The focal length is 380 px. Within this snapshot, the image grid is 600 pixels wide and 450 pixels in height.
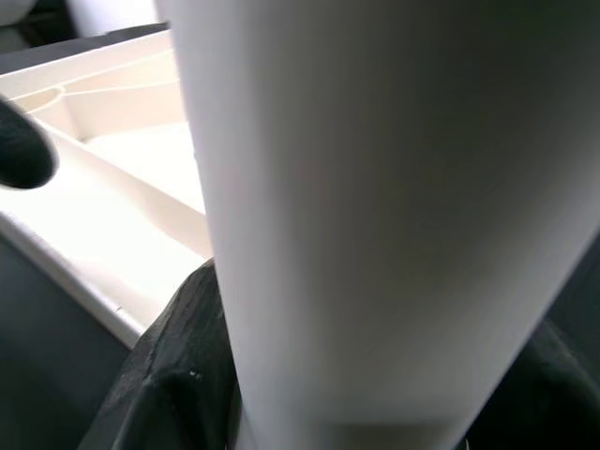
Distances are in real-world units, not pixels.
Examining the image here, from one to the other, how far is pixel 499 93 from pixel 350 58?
0.016 meters

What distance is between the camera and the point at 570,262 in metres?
0.054

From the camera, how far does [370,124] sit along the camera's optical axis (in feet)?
0.143

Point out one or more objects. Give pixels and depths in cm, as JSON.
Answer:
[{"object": "leg", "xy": [375, 233], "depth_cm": 5.0}]

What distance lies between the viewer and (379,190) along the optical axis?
0.047 metres

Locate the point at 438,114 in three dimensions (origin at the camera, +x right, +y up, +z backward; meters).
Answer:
(0.015, 0.012, -0.042)

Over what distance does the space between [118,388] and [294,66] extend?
0.052 metres

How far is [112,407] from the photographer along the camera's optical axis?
0.055 m

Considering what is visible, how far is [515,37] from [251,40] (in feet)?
0.090

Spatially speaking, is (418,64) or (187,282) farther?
(187,282)

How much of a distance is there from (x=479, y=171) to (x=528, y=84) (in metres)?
0.010

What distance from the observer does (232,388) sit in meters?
0.063

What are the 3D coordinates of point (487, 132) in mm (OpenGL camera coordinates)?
(21, 10, -42)

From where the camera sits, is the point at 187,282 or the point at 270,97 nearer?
the point at 270,97

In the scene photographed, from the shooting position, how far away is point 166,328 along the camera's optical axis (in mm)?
61

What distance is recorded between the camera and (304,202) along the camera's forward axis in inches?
1.98

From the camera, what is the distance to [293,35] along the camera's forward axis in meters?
0.041
